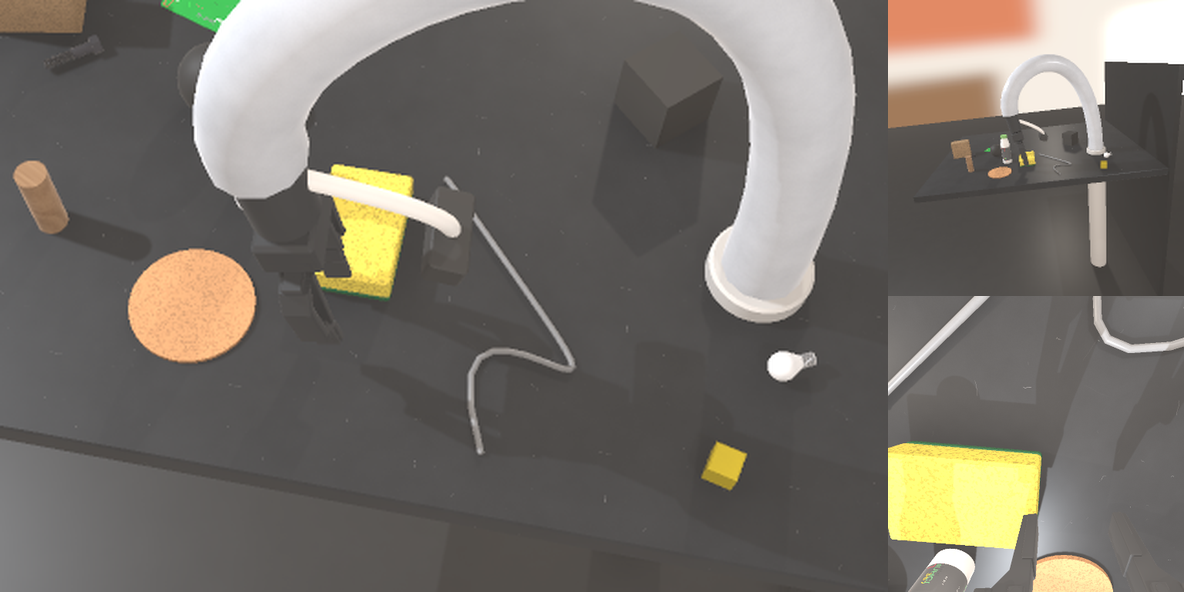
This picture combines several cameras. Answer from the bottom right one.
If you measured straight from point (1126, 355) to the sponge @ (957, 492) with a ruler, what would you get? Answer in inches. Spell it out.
Six inches
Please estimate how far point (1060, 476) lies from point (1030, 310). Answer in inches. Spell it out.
Five inches
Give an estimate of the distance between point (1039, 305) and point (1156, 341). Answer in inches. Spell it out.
Three inches
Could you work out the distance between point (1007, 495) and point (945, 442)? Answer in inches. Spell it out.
Three inches
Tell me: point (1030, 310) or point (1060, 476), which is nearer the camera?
Point (1030, 310)
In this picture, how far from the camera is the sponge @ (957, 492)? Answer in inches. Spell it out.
Five inches
